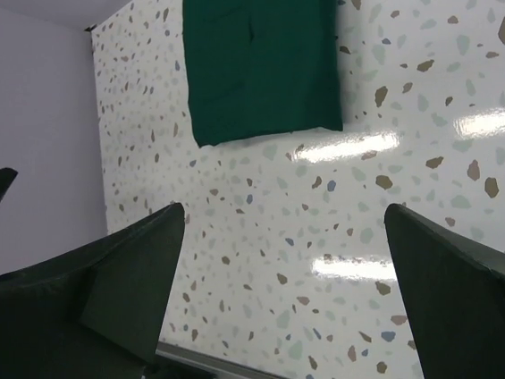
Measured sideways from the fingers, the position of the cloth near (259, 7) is 3.5 centimeters to the left.
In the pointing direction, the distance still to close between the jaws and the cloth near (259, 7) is 35.8 centimeters.
